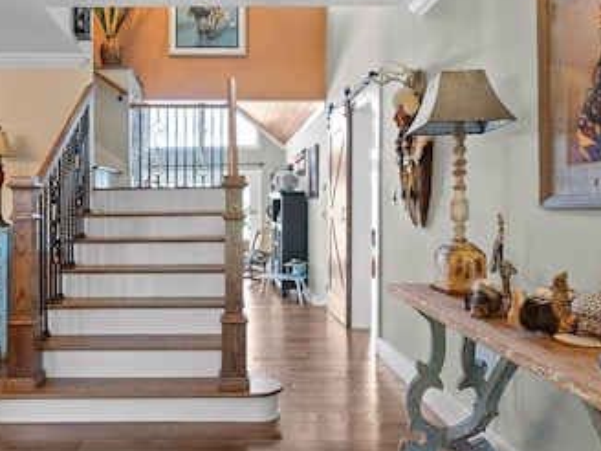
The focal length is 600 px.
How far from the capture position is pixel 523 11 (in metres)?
2.45

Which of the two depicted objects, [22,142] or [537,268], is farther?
[22,142]

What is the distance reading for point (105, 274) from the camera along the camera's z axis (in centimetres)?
393

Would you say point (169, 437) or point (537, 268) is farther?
point (169, 437)

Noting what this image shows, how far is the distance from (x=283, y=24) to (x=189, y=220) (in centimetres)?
329

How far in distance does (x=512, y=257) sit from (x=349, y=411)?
50.9 inches

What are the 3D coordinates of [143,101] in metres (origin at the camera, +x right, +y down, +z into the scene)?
(-1.79, -1.41, 6.71)

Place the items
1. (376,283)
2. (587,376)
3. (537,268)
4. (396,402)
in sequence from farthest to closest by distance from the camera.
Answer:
(376,283), (396,402), (537,268), (587,376)

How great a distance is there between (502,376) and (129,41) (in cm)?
586

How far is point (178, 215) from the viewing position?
4634mm

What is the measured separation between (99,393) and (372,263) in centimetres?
246

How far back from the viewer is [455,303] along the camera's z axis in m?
2.26

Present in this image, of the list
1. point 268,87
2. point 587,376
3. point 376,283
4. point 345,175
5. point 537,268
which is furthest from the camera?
point 268,87

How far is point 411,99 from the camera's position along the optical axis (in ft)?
11.5

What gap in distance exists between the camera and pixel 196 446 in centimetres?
275

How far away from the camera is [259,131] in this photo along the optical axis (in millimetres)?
11062

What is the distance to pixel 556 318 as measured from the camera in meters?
1.70

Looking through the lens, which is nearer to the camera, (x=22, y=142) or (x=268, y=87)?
(x=22, y=142)

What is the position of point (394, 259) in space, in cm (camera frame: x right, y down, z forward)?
(63, 23, 414)

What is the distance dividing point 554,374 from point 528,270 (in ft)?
3.65

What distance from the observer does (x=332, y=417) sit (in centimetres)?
320

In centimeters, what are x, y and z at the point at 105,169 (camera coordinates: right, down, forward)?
(-185, -53, 554)

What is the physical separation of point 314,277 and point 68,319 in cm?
413
